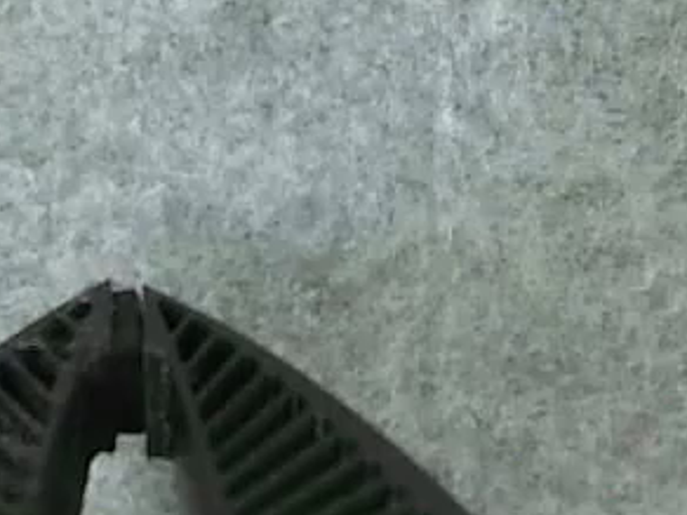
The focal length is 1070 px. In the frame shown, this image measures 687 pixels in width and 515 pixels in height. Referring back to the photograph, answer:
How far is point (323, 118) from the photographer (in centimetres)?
16.8

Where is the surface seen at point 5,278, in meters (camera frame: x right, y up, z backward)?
(-0.053, -0.004, -0.164)

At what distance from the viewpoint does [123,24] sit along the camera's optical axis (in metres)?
0.164

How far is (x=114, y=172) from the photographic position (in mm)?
165

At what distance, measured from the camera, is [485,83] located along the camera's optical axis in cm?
17.1

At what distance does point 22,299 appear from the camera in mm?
165

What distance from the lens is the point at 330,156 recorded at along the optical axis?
16.9 centimetres

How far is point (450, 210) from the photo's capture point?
0.563 feet

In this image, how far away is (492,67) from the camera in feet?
0.561

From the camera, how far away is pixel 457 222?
17.2 cm
